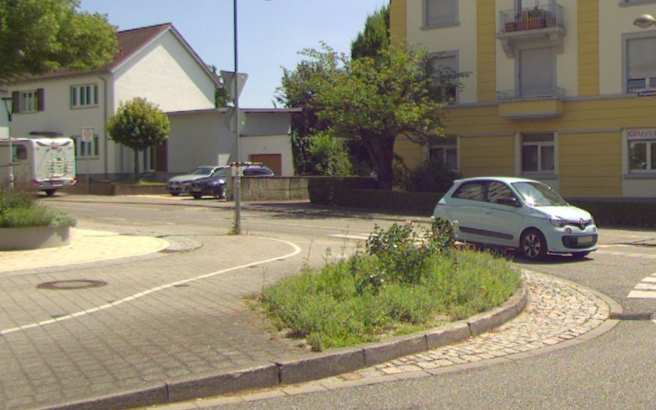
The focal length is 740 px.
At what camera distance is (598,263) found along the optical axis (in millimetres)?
12650

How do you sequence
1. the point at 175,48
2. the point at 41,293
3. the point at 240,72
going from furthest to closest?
the point at 175,48
the point at 240,72
the point at 41,293

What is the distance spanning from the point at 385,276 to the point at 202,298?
1939 millimetres

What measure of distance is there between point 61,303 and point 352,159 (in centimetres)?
3629

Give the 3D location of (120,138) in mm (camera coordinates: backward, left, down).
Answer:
(-39678, 10324, -3318)

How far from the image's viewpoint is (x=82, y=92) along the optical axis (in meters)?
48.2

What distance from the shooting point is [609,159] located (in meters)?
28.3

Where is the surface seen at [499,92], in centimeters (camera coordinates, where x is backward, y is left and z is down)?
(-3103, -735, -462)

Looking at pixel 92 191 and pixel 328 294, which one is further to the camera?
pixel 92 191

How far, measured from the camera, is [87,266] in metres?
10.7

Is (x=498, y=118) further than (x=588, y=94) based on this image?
Yes

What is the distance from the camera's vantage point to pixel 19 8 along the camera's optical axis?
79.3 feet

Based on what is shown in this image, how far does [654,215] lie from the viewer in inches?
861

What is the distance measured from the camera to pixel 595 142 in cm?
2856

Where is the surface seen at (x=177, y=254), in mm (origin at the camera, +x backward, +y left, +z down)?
(-12112, 2296, 725)

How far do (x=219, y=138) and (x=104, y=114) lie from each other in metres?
8.33

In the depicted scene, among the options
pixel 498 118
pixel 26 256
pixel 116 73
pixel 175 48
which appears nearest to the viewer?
pixel 26 256

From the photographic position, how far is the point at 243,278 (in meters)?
9.55

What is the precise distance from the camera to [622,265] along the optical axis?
12329 millimetres

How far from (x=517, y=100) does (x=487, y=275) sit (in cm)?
2177

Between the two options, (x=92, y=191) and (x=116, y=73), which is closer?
(x=92, y=191)

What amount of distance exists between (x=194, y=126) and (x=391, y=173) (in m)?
16.1

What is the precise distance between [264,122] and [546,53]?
20.5 meters
